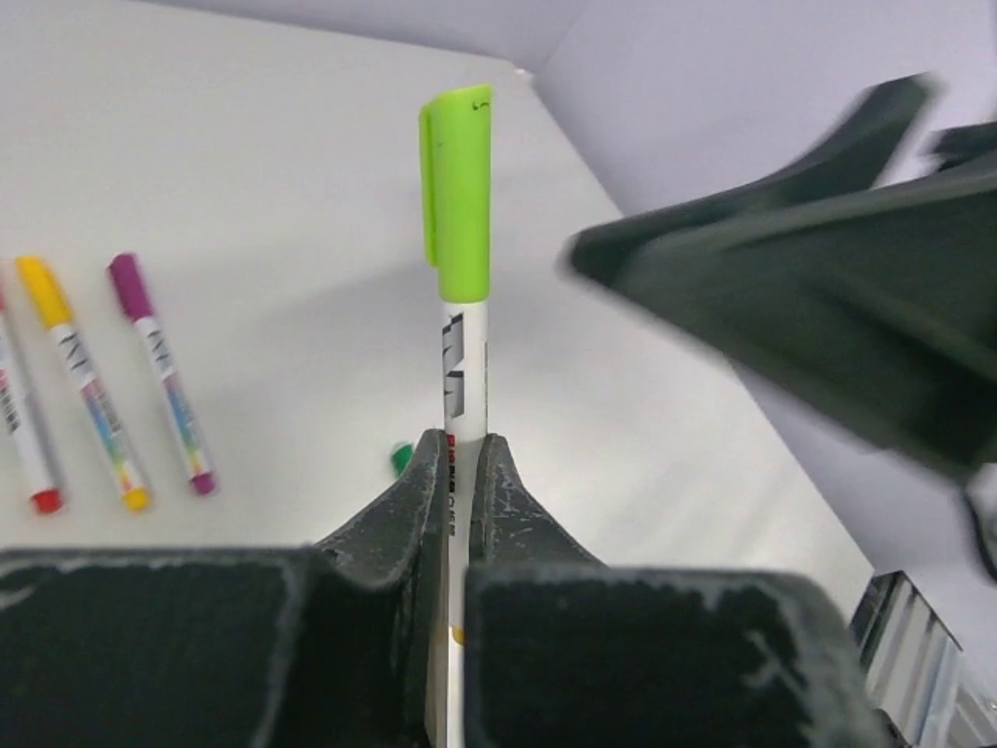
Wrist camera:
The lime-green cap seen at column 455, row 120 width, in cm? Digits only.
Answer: 1.3
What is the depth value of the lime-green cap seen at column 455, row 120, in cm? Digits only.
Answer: 11.4
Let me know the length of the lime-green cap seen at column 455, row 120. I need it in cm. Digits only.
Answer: 4.1
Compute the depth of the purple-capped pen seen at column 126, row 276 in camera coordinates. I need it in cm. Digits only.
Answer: 32.3
